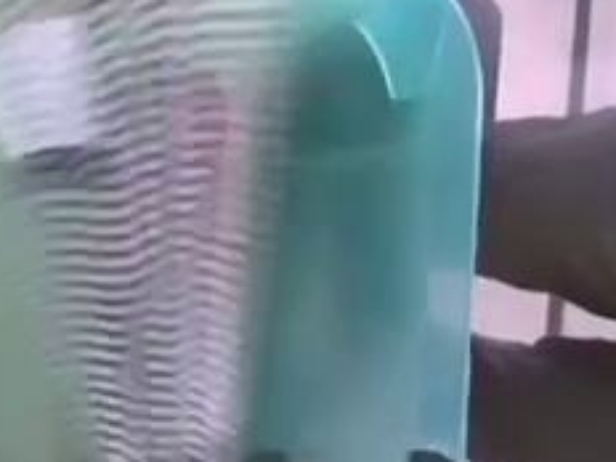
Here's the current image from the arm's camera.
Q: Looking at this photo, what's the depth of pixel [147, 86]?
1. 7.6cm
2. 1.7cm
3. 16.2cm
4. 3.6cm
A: 3
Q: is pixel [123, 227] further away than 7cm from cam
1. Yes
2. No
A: 1
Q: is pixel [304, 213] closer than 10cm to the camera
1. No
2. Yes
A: 1
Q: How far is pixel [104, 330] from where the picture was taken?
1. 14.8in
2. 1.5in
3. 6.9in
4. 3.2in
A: 3
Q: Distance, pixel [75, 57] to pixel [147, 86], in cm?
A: 1.4cm.
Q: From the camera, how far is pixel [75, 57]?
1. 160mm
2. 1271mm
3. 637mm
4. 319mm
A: 1
